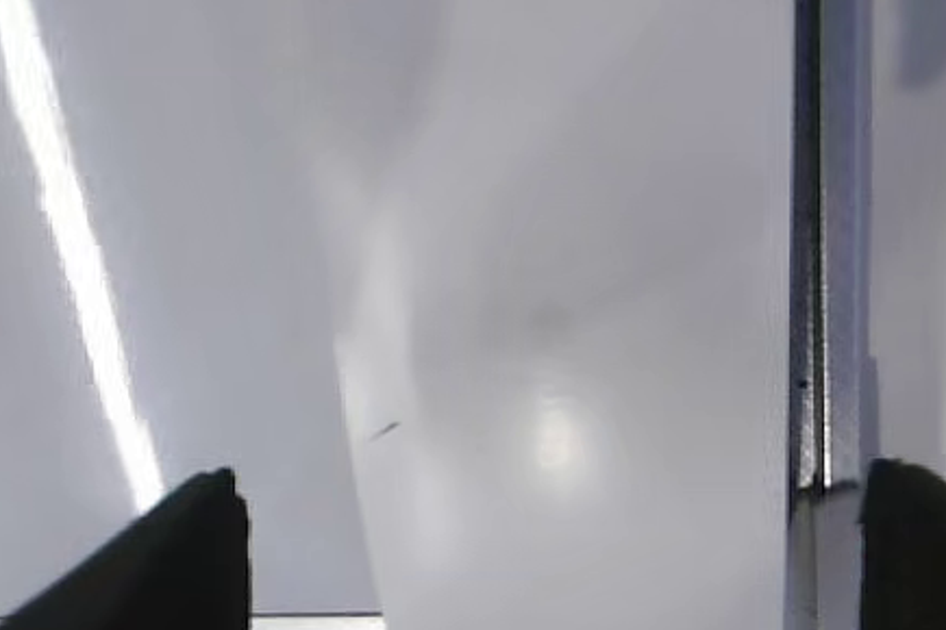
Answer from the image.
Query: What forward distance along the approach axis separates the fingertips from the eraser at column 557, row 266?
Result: 0.025 meters
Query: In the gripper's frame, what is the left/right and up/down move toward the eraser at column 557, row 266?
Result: right: 0.002 meters, then up: 0.023 meters
